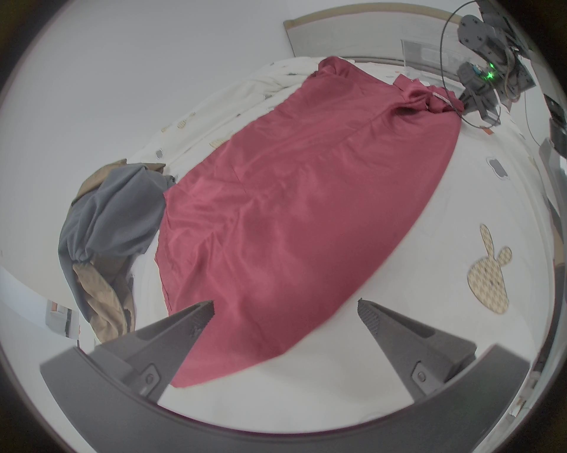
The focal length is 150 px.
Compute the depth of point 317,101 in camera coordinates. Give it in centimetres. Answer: 26.8
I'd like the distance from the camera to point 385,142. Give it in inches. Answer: 6.2
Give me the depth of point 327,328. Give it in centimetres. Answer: 9.4
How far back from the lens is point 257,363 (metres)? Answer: 0.092
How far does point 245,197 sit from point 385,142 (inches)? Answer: 7.6
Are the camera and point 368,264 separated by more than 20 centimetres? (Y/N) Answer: N
